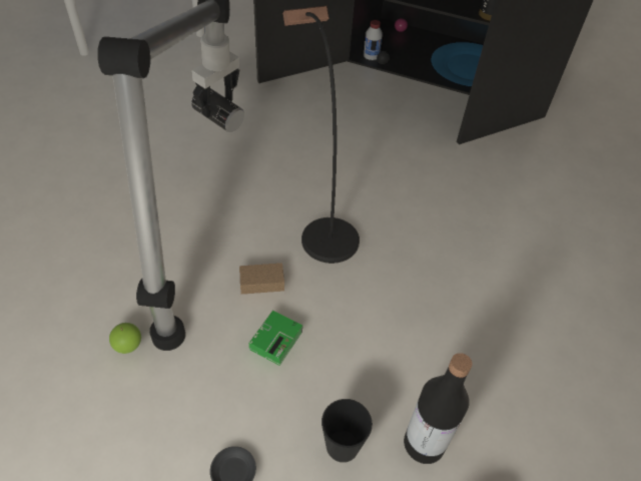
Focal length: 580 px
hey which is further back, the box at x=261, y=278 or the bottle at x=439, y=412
The box
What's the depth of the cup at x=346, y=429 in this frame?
3.5 feet
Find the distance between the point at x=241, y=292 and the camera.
4.1 feet
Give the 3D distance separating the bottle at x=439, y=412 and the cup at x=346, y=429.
0.8 feet
